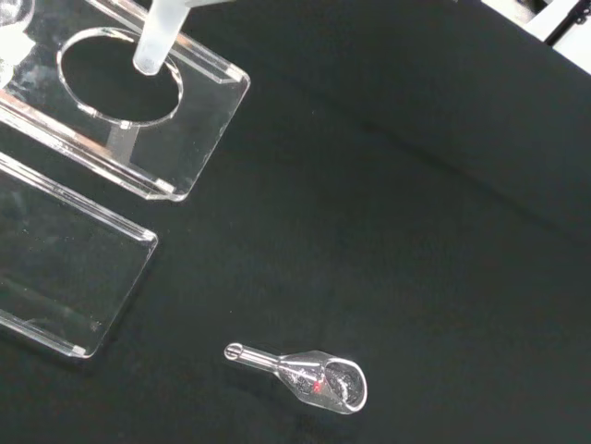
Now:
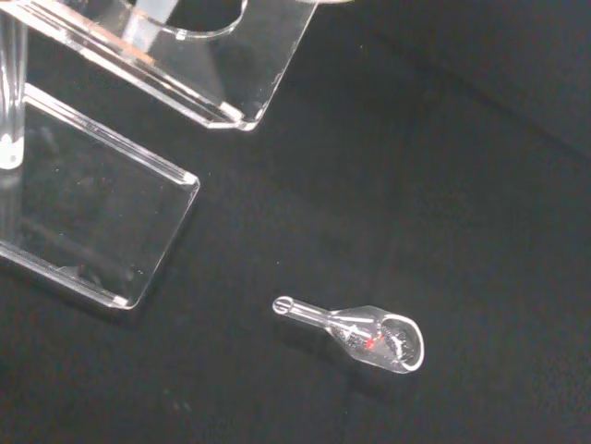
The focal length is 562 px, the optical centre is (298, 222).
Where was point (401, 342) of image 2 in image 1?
[346, 384]
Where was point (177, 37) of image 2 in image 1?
[121, 127]
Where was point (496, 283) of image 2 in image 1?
[437, 327]
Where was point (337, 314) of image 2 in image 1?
[285, 358]
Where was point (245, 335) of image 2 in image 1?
[197, 380]
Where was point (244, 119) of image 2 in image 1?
[175, 192]
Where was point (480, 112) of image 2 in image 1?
[422, 170]
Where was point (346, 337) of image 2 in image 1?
[294, 380]
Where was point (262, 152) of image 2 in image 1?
[217, 209]
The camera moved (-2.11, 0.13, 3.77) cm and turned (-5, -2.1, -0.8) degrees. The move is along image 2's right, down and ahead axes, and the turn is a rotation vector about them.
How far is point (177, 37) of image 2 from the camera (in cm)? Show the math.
Same point in image 1: (121, 127)
Lens distortion: small
With the camera's turn undone = (121, 127) rotated by (5, 2.1, 0.8) degrees = (142, 75)
Parallax in y = 75 - 37 = 38 px
Pixels from centre = 75 - 222 = -147 px
Depth = (focal length · move down - pixels from centre · move ahead) / parallax = (562 · 0.13 - (-147) · 3.77) / 38 = (73.06 - (-554.19)) / 38 = 627.25 / 38 = 16.5 cm
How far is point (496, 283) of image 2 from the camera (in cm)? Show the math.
Same point in image 1: (437, 327)
Lens distortion: small
With the camera's turn undone = (437, 327) rotated by (5, 2.1, 0.8) degrees = (456, 280)
Parallax in x = 456 - 496 = -40 px
Pixels from centre = 456 - 298 = 158 px
Depth = (focal length · move right - pixels from centre · move ahead) / parallax = (562 · (-2.11) - 158 · 3.77) / (-40) = (-1185.82 - 595.66) / (-40) = -1781.48 / (-40) = 44.5 cm
